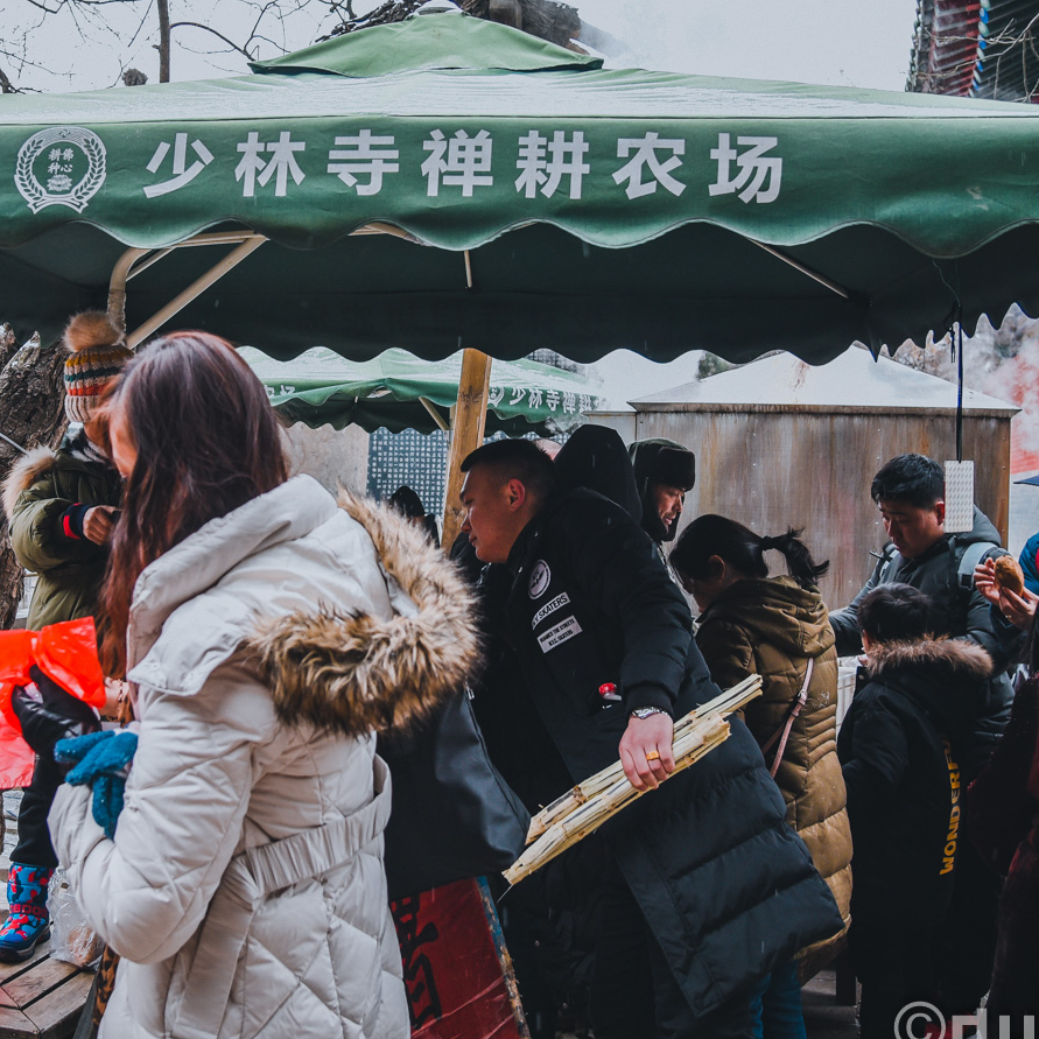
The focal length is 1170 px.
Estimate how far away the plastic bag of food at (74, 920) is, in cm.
298.4
